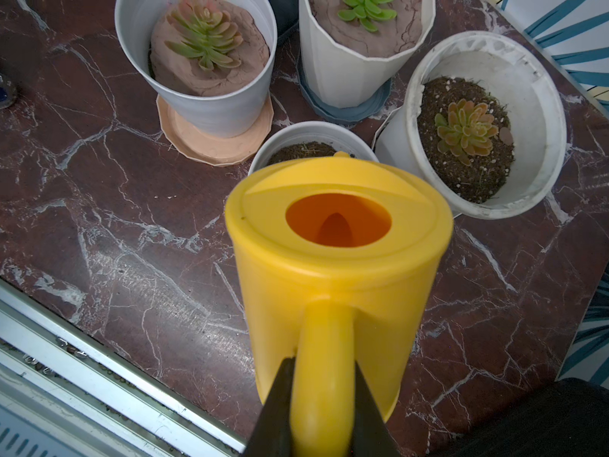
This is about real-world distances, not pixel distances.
need distance the spot at pixel (x=203, y=405) to the spot at pixel (x=231, y=149) -> Approximately 11.6 inches.
is the spot at pixel (x=203, y=405) behind the spot at pixel (x=555, y=61) depth-wise
Write 1 for yes and 0 for no. -> 0
Which is closest to the camera between the spot at pixel (x=455, y=110) and the spot at pixel (x=231, y=149)? -> Looks like the spot at pixel (x=455, y=110).
From this vantage point, how far off is the spot at pixel (x=185, y=359)? -> The depth is 12.7 inches.
what is distance of the spot at pixel (x=522, y=290) to the camera -> 14.9 inches.
What is the depth value of the spot at pixel (x=441, y=333)? -> Its depth is about 14.2 inches.
